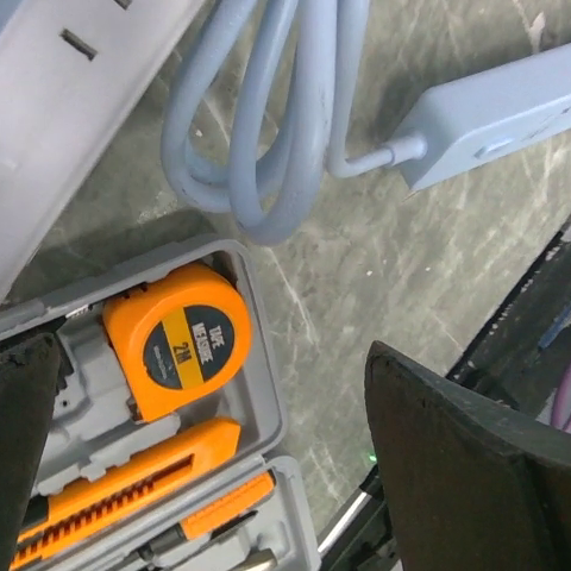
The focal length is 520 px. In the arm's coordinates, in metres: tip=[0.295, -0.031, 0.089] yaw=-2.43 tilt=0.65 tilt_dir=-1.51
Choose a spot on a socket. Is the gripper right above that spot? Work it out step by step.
Socket: pixel (488, 113)
Going straight down, the gripper lands at: (152, 280)
Error right in the image ≈ 0.139 m
Error up in the image ≈ 0.061 m
Image right, in the arm's axes = (cos(yaw), sin(yaw)) = (cos(-2.43), sin(-2.43)) = (-0.757, -0.653)
Image up, in the arm's axes = (-sin(yaw), cos(yaw)) = (0.653, -0.757)
Move = error right * image right + error up * image up = 0.139 * (-0.757, -0.653) + 0.061 * (0.653, -0.757) = (-0.065, -0.137) m
Target = tip + move = (0.295, -0.031) + (-0.065, -0.137) = (0.230, -0.168) m
Distance to move = sqrt((-0.065)^2 + (-0.137)^2) = 0.152 m
Lined up (within 0.02 m)? 0.152 >= 0.02, so no
